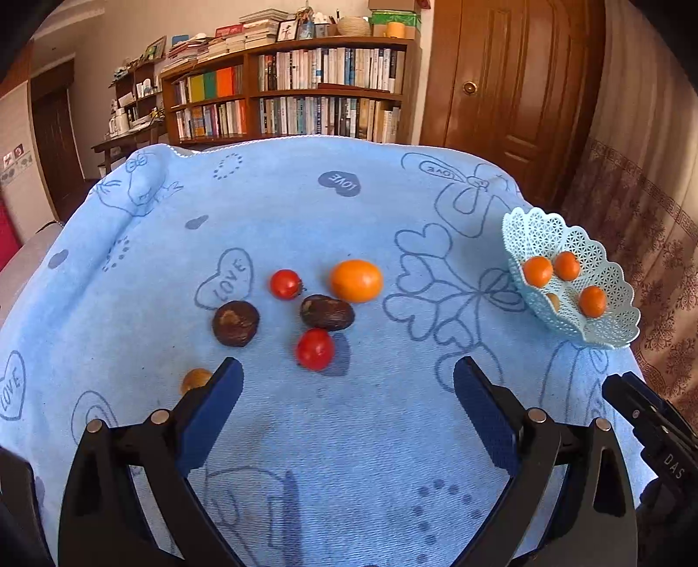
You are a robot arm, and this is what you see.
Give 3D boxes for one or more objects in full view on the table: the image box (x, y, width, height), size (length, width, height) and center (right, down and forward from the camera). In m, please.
1. red cherry tomato: [295, 328, 40, 43], [0.026, 0.023, 0.022], [-0.023, 0.049, 0.182] m
2. dark brown date: [212, 301, 48, 46], [0.036, 0.034, 0.019], [-0.087, 0.033, 0.193] m
3. dark brown date: [300, 294, 55, 37], [0.038, 0.024, 0.026], [-0.017, 0.026, 0.201] m
4. red cherry tomato: [270, 269, 32, 31], [0.026, 0.019, 0.017], [-0.053, 0.003, 0.224] m

